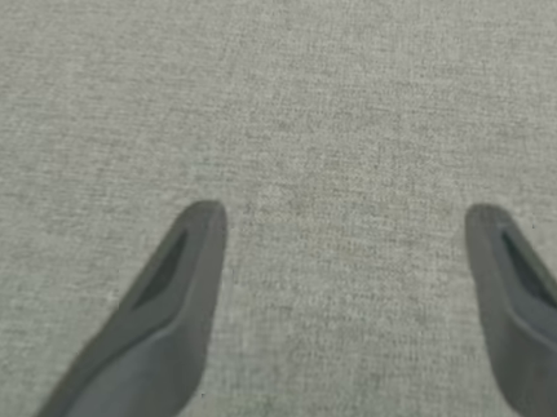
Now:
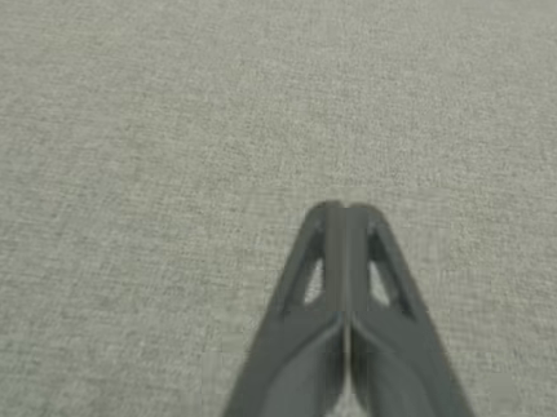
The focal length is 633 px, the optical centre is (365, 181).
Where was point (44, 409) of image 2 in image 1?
[249, 215]
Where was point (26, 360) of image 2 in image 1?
[225, 178]
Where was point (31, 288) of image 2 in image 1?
[216, 121]
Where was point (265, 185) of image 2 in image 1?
[410, 31]
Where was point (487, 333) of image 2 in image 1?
out of view
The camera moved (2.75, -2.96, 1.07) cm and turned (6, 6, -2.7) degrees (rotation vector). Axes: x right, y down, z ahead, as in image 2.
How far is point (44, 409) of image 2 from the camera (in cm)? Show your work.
In image 1: (249, 215)
Lens distortion: small
Corrected for the turn = (249, 215) rotated by (-6, -6, 2.7) degrees = (174, 277)
Shift in y = 277 - 409 = -132 px
Pixels from centre = 277 - 181 = 96 px
Depth = (focal length × move down - pixels from centre × move ahead) / shift = (633 × (-2.96) - 96 × 1.07) / (-132) = (-1873.68 - 102.72) / (-132) = -1976.4 / (-132) = 15.0 cm
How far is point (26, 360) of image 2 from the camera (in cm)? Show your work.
In image 1: (225, 178)
Lens distortion: small
Corrected for the turn = (225, 178) rotated by (-6, -6, 2.7) degrees = (151, 237)
Shift in x = 151 - 26 = 125 px
Pixels from centre = 151 - 365 = -214 px
Depth = (focal length × move right - pixels from centre × move ahead) / shift = (633 × 2.75 - (-214) × 1.07) / 125 = (1740.75 - (-228.98)) / 125 = 1969.73 / 125 = 15.8 cm
